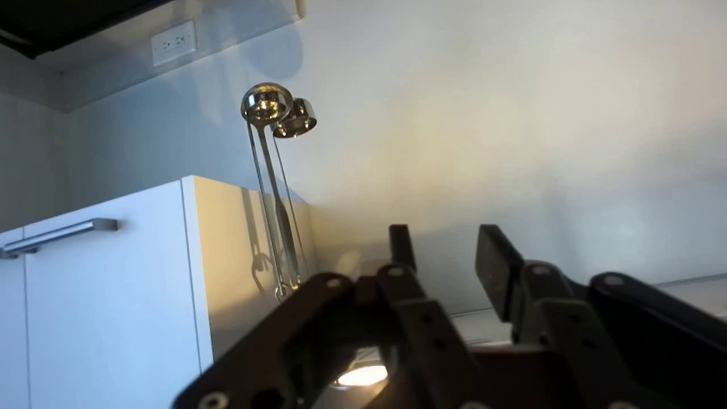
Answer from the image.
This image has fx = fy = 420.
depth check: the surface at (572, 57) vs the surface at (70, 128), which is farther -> The surface at (70, 128).
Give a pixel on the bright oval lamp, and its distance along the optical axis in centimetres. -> (363, 376), 35 centimetres
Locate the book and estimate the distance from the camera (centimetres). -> The camera can't see the book from here.
